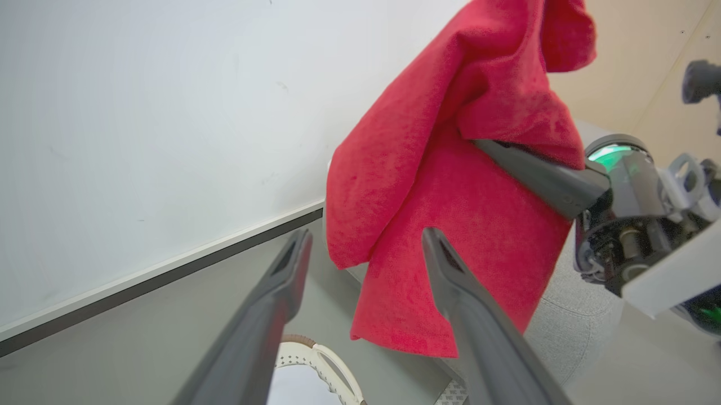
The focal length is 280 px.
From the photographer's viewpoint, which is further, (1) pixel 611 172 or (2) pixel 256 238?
(2) pixel 256 238

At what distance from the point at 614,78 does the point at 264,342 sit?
1.559 m

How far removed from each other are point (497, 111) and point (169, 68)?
0.585 metres

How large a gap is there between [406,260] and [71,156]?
604 mm

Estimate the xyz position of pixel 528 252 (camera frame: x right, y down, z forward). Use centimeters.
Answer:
(10.6, 2.4, 17.2)

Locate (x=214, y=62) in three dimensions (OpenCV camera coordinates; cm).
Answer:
(-28.8, -29.9, 52.8)

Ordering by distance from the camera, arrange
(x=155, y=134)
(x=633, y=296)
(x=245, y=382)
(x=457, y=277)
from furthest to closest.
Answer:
(x=155, y=134) → (x=633, y=296) → (x=457, y=277) → (x=245, y=382)

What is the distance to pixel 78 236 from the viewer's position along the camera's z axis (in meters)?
0.511

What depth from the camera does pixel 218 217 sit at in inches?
27.67

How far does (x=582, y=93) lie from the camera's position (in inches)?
45.06

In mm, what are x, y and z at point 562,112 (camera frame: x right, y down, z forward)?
(101, -51, 134)

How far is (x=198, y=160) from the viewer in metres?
0.599

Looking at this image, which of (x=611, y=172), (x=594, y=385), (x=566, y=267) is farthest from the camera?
(x=594, y=385)

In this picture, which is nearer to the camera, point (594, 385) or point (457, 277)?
point (457, 277)

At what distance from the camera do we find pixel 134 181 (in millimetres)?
534

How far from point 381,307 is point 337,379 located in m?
0.305

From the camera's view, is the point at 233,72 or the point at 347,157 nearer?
the point at 347,157

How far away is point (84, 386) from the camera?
0.487 metres

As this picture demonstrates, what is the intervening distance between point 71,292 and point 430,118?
0.794 meters

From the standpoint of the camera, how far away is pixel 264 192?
0.760 meters

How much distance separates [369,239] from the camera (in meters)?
0.202

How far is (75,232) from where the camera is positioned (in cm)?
50.3

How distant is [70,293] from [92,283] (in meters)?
0.042
